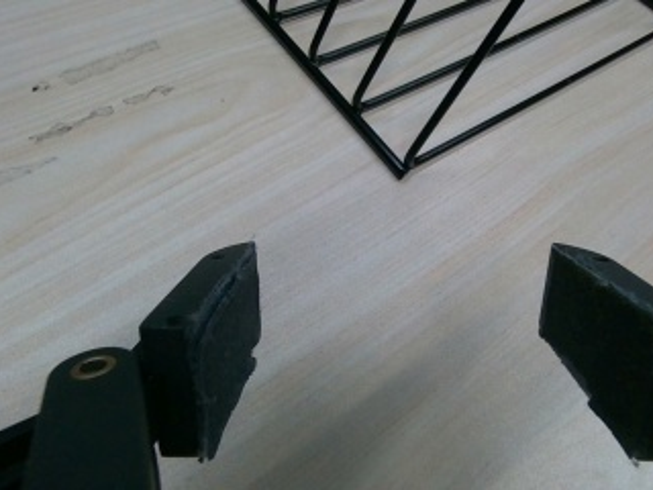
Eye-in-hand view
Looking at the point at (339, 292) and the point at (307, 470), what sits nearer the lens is the point at (307, 470).
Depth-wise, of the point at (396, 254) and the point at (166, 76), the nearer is the point at (396, 254).
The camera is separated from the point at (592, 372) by 8.0 cm.
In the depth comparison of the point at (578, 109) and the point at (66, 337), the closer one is the point at (66, 337).
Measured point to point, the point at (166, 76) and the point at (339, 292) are 11.6 cm apart.
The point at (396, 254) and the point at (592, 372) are 8.0 cm apart.
